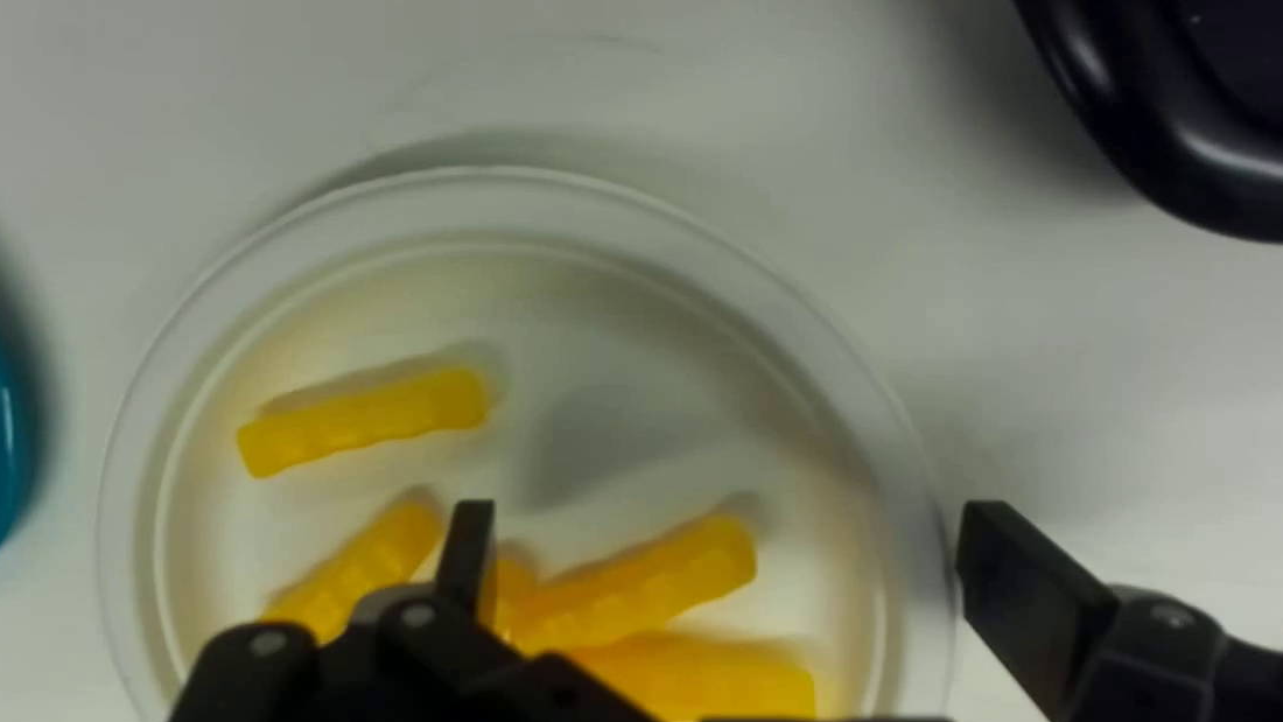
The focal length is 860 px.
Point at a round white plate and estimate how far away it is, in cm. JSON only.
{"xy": [689, 398], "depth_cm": 16.7}
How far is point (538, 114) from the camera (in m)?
0.158
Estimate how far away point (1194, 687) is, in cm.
9.4
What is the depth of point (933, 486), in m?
0.166
